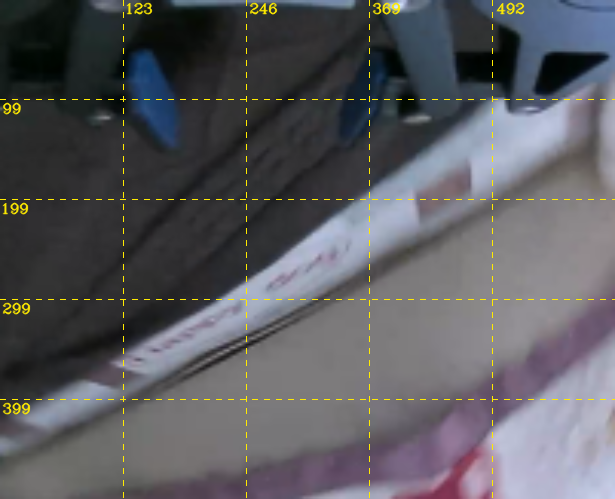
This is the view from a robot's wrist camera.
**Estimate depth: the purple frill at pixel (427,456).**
around 20.9 inches

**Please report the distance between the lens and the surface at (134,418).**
around 25.9 inches

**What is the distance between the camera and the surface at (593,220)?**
around 22.5 inches

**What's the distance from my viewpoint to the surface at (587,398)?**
around 19.8 inches

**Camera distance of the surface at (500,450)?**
around 20.2 inches

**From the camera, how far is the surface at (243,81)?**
around 13.3 inches

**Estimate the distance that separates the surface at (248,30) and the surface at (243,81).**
around 1.7 inches

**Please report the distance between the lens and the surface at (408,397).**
around 22.4 inches

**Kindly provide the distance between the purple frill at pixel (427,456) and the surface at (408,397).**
around 3.0 inches

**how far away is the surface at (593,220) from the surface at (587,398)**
around 8.8 inches

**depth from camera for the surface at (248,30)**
around 11.9 inches

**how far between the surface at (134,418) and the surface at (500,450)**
around 19.4 inches

